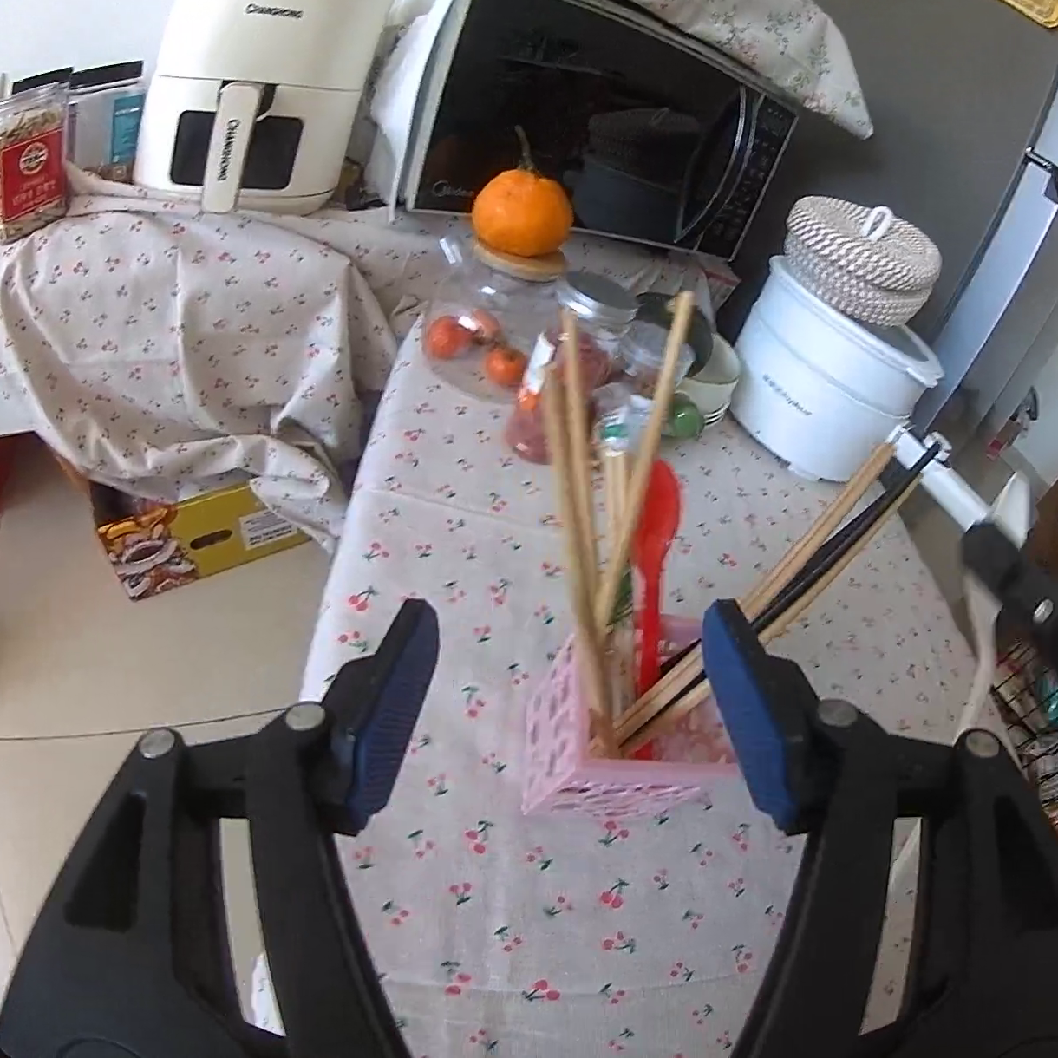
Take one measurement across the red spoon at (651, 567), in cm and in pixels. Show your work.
Real size ≈ 8.2 cm
Edge pixels: (640, 649), (666, 462)
Size in the image = √((666 − 640)² + (649 − 462)²) = 189 px
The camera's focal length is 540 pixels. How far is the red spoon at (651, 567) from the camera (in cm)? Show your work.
Distance = focal length × real size / size in the image = 540 × 8.2 / 189 = 23.4 cm
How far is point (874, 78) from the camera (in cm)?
54.5
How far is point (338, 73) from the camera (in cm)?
36.2
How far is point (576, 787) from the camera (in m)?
0.20
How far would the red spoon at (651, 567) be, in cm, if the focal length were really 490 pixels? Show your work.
Distance = focal length × real size / size in the image = 490 × 8.2 / 189 = 21.3 cm
